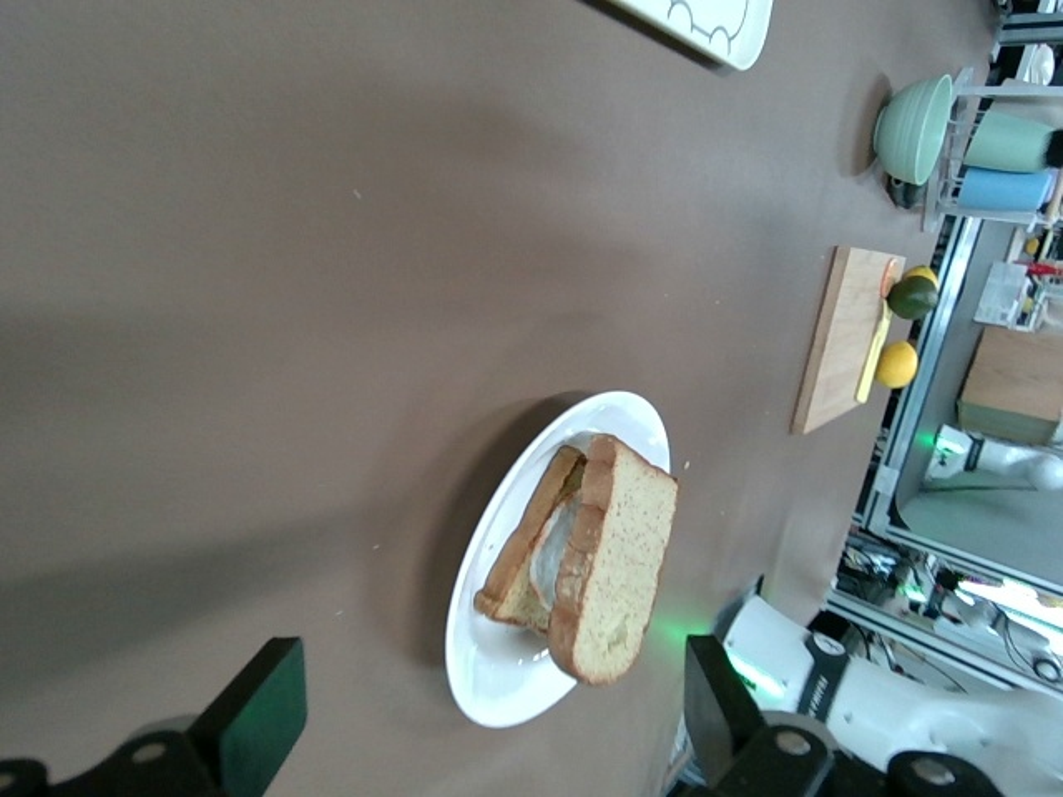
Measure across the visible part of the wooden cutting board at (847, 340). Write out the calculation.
Real size ≈ 23.0 cm
Opposite edges: (827, 420), (871, 251)
Size in pixels = √((871 - 827)² + (420 - 251)²) = 175 px
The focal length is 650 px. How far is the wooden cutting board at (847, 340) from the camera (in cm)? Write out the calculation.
Distance = focal length × real size / size in pixels = 650 × 23.0 / 175 = 85.4 cm
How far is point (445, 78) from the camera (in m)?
0.27
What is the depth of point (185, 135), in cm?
20.2
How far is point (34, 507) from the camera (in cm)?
19.8
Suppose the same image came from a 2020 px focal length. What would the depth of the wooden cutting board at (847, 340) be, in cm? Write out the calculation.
Distance = focal length × real size / size in pixels = 2020 × 23.0 / 175 = 265.5 cm
